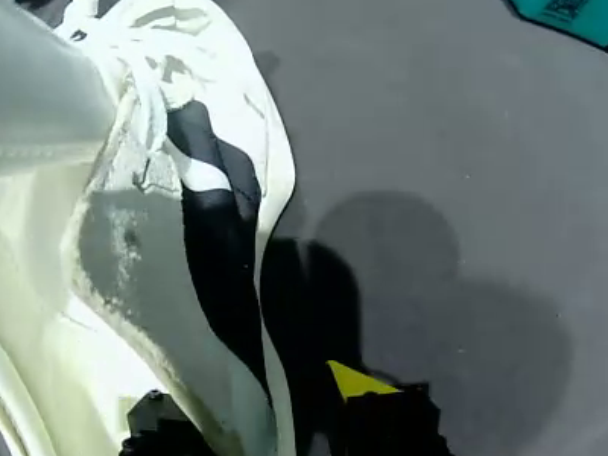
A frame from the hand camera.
<question>Tell me how far it is between the surface at (543, 295) and the surface at (534, 134). Round it. Don't use digits.</question>
<answer>ten centimetres</answer>
<question>Say the depth of the surface at (385, 55). Round it. Don't use digits.</question>
<answer>seventeen centimetres</answer>
<question>Quick check: how far is the surface at (385, 55) from the surface at (526, 286)? Round it. Don't use digits.</question>
<answer>fifteen centimetres</answer>
<question>What depth does the camera see the surface at (534, 134) at? Round it. Don't use digits.</question>
<answer>sixteen centimetres</answer>
<question>depth from camera for the surface at (499, 262)
Round it. Don't use digits.</question>
<answer>fourteen centimetres</answer>
<question>Work out how far the surface at (543, 295) is from the camera's viewpoint. Round it. Don't use digits.</question>
<answer>fourteen centimetres</answer>
<question>Where along the depth axis is the surface at (350, 237), counting from the camera? Round it. Don't use digits.</question>
<answer>fifteen centimetres</answer>
<question>distance camera the surface at (526, 286)
Round it. Don't use digits.</question>
<answer>fourteen centimetres</answer>
